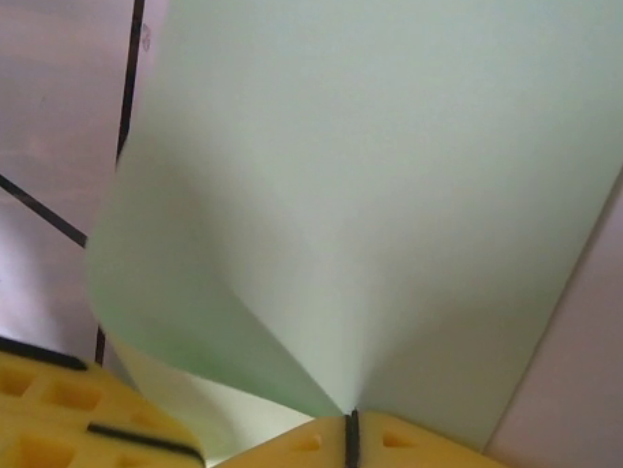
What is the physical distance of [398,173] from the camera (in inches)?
3.33

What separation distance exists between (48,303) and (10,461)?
0.09 meters

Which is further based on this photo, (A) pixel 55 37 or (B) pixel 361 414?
(A) pixel 55 37

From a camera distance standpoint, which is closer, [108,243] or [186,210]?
[186,210]

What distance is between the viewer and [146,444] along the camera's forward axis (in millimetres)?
100

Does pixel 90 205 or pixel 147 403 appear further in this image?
pixel 90 205

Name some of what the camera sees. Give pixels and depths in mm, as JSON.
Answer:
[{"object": "sheet", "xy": [411, 133], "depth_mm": 82}]

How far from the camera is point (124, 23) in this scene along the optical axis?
0.13 m

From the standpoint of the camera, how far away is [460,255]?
79 millimetres

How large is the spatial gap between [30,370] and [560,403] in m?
0.10

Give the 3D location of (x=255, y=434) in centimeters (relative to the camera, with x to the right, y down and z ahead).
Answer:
(-1.2, 4.2, 11.2)

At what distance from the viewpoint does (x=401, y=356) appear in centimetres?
8.8

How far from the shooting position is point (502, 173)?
0.242 ft

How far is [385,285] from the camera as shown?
0.09 meters

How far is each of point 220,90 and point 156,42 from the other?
0.02 m

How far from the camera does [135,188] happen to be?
0.13 m

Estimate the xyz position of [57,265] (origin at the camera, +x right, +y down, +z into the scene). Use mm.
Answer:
(-74, 9, 160)
